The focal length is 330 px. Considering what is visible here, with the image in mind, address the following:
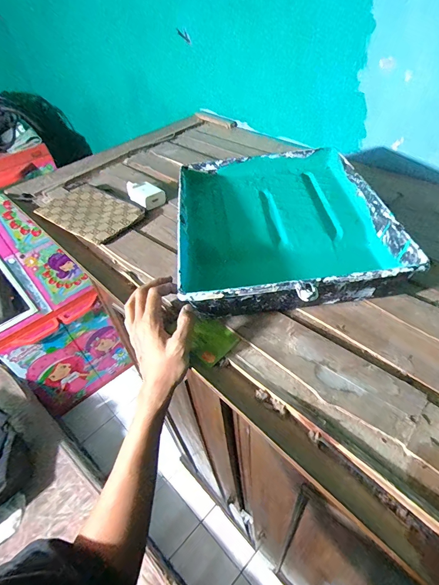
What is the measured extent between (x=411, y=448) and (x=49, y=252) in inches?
71.14

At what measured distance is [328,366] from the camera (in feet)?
1.208

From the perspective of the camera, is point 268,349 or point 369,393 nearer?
point 369,393

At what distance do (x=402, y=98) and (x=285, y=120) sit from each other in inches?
11.93

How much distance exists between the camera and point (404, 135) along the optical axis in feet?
2.039

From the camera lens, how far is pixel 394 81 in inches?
23.01

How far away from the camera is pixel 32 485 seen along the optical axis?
5.103ft

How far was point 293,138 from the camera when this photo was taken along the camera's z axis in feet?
2.670

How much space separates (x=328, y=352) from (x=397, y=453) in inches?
4.65

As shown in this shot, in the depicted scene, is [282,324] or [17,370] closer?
[282,324]

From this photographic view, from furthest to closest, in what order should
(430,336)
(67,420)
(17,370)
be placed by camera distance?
(67,420)
(17,370)
(430,336)

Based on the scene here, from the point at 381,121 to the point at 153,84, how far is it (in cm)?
77.1

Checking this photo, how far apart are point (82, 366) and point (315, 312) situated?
2.230 m

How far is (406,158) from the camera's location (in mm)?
637

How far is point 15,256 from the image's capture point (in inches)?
64.20

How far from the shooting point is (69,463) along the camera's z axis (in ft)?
5.230

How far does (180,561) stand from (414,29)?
7.658ft

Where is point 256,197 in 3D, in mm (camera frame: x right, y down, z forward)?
(67, -171, 586)

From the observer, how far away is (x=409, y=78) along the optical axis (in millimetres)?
567

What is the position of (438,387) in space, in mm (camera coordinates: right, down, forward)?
(231, 100, 343)

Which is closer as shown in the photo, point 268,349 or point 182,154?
point 268,349

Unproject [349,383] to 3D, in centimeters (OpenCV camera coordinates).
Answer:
(14.0, 9.8, 35.2)

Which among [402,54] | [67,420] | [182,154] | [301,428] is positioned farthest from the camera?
[67,420]
